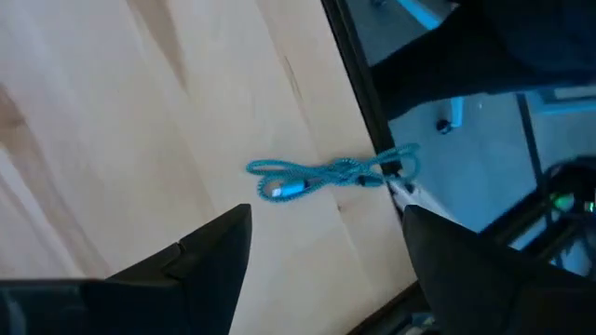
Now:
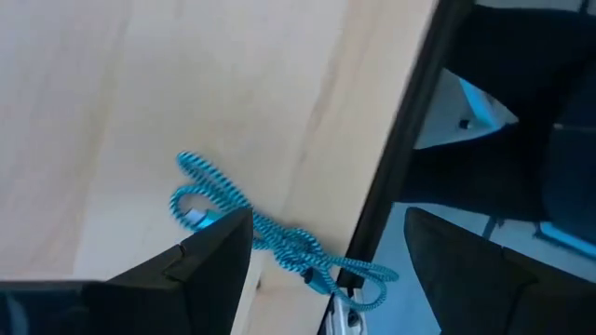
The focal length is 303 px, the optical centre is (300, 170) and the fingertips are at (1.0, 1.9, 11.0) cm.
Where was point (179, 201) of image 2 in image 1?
[263, 191]
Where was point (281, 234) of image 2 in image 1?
[328, 170]
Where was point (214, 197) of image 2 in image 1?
[279, 176]
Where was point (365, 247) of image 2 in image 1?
[383, 139]
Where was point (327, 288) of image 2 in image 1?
[379, 181]
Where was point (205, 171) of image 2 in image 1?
[265, 166]
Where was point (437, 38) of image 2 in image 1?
out of view
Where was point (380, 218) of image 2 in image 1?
[378, 116]
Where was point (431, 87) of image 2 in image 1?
[348, 19]
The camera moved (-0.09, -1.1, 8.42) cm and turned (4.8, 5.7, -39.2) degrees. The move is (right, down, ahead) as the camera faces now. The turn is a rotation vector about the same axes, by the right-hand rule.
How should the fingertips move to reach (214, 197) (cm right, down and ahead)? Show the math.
In image 1: (279, 176)
Lens distortion: small
Without the rotation = (279, 176) rotated by (-4.8, -5.7, 39.2) degrees = (243, 175)
Disparity in x = 243 - 214 = 29 px
Pixels from centre = 243 - 300 = -57 px
Depth = (focal length × move right - pixels from centre × move ahead) / disparity = (303 × (-0.09) - (-57) × 8.42) / 29 = (-27.27 - (-479.94)) / 29 = 452.67 / 29 = 15.6 cm
Right of the camera = (x - centre x) × depth / focal length = (214 - 300) × 15.6 / 303 = -4.4 cm
Down from the camera = (y - centre y) × depth / focal length = (197 - 170) × 15.6 / 303 = 1.4 cm
Offset = (right, down, depth) - fingertips = (-4.4, 1.4, 15.6) - (1.0, 1.9, 11.0) = (-5.4, -0.5, 4.6) cm
Is that point where the fingertips would close? no
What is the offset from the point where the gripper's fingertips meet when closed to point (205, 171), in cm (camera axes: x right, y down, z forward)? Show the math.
In image 1: (265, 166)
Lens distortion: small
Without the rotation = (265, 166) rotated by (-4.8, -5.7, 39.2) degrees = (239, 158)
Disparity in x = 239 - 205 = 34 px
Pixels from centre = 239 - 300 = -61 px
Depth = (focal length × move right - pixels from centre × move ahead) / disparity = (303 × (-0.09) - (-61) × 8.42) / 34 = (-27.27 - (-513.62)) / 34 = 486.35 / 34 = 14.3 cm
Right of the camera = (x - centre x) × depth / focal length = (205 - 300) × 14.3 / 303 = -4.5 cm
Down from the camera = (y - centre y) × depth / focal length = (171 - 170) × 14.3 / 303 = 0.0 cm
Offset = (right, down, depth) - fingertips = (-4.5, 0.0, 14.3) - (1.0, 1.9, 11.0) = (-5.5, -1.9, 3.3) cm
Is that point where the fingertips would close? no
